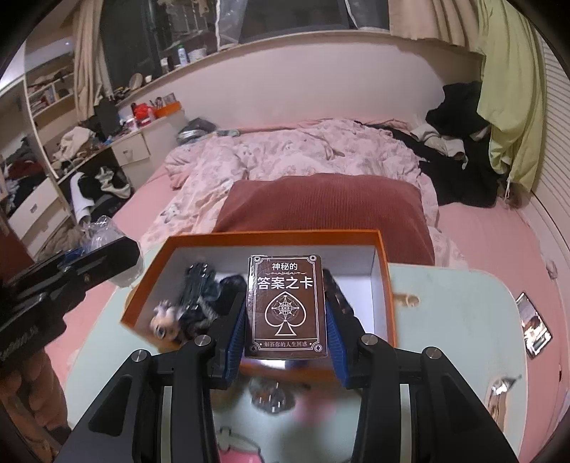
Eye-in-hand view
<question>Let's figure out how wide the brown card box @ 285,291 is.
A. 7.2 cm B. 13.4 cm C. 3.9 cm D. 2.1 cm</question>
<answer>C. 3.9 cm</answer>
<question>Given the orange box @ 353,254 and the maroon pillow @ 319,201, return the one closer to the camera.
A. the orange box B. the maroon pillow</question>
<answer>A. the orange box</answer>
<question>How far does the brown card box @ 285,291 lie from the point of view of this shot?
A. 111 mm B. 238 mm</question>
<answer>A. 111 mm</answer>
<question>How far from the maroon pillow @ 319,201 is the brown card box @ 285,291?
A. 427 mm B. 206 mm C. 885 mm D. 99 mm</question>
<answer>B. 206 mm</answer>
